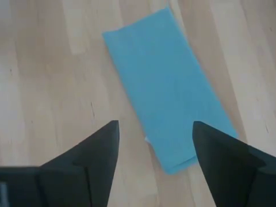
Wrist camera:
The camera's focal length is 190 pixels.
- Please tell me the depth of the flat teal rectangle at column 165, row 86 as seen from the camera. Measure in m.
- It's roughly 0.275m from the lens.
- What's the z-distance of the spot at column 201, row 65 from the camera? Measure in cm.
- The camera is 28.4cm from the spot at column 201, row 65.
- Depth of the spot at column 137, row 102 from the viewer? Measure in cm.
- About 27.0cm from the camera.
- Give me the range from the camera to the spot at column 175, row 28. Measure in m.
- Its depth is about 0.286m.
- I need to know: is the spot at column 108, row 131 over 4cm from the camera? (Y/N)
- Y
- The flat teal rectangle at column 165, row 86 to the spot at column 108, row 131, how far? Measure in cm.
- Close to 19.4cm.
